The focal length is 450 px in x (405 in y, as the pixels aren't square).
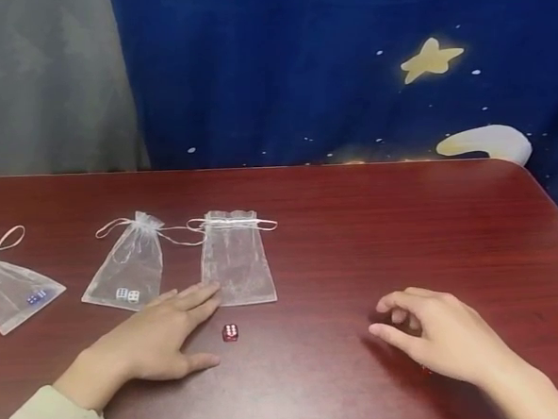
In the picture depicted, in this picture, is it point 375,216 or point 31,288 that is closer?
point 31,288

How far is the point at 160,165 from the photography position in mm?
685

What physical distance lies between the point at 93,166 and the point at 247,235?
273mm

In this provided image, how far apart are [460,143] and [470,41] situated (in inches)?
8.06

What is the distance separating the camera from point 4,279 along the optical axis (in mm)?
506

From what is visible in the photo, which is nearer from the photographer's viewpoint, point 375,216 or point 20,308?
point 20,308

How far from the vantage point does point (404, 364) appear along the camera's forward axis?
54.5 cm

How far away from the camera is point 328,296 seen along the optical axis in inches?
23.46

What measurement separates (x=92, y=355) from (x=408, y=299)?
334 millimetres

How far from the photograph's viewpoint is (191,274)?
24.28 inches

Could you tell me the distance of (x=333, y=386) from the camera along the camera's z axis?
0.517 m

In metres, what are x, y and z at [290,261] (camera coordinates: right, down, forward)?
(0.014, 0.077, 0.622)

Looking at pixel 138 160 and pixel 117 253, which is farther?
pixel 138 160

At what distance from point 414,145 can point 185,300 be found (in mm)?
449

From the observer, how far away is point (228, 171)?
71.3cm

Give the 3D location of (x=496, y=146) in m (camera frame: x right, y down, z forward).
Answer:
(0.334, -0.111, 0.763)

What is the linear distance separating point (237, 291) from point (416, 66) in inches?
15.35

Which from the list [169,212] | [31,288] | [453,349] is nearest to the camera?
[453,349]

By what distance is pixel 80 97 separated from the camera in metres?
0.558

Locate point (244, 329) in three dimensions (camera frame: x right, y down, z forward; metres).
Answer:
(-0.044, 0.160, 0.549)

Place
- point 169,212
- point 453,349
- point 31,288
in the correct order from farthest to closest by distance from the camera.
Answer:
point 169,212 > point 31,288 > point 453,349

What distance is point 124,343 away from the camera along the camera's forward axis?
1.411 feet

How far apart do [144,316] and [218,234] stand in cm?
17.1
